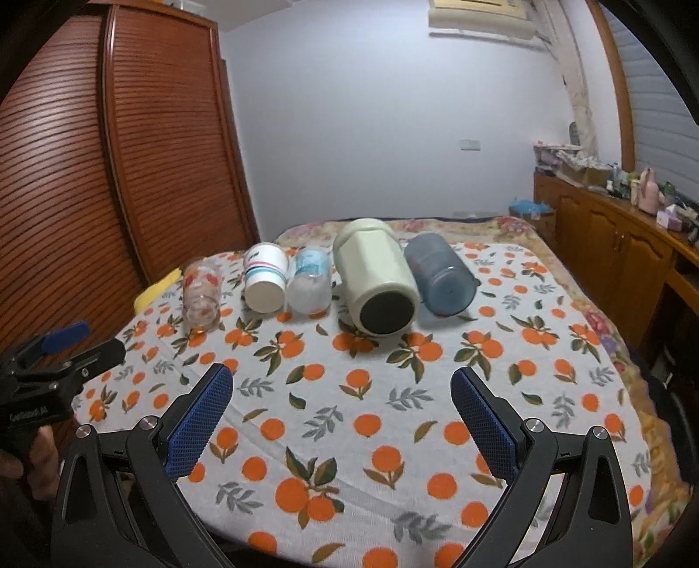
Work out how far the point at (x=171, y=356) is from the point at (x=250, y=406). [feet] Around 0.5 ft.
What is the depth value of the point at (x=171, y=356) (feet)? Roughly 0.9 ft.
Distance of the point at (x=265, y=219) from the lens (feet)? Roughly 8.0 ft from the viewpoint.
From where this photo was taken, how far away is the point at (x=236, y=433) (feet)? The point at (x=236, y=433) sits about 0.6 ft away.
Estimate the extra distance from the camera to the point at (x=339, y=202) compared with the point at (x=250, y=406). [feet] That's about 6.6 ft.
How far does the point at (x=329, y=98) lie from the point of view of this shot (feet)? It's 5.8 ft away.
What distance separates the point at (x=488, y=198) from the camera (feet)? It's roughly 6.4 ft from the lens.
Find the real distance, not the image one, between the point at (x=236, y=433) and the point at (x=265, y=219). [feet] They're about 8.1 ft apart.
